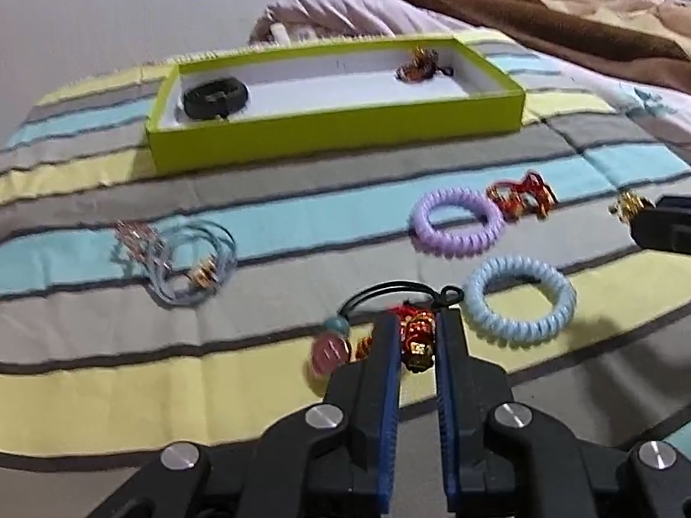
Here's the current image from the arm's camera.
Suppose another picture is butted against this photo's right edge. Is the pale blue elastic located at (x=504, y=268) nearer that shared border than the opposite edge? yes
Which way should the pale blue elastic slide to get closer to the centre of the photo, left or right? left
